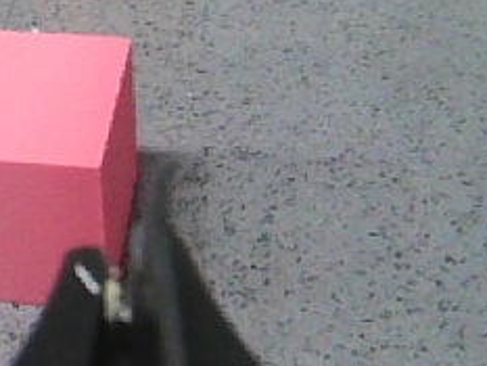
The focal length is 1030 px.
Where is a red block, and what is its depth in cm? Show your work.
Location: (15, 136)
Edge pixels: (4, 301), (17, 31)
Size in pixels = √((17 - 4)² + (301 - 31)²) = 270 px
Physical size ≈ 8.3 cm
Distance = focal length × physical size / size in pixels = 1030 × 8.3 / 270 = 31.7 cm
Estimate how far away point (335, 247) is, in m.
0.33
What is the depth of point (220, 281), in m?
0.32
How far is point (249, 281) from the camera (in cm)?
31.9
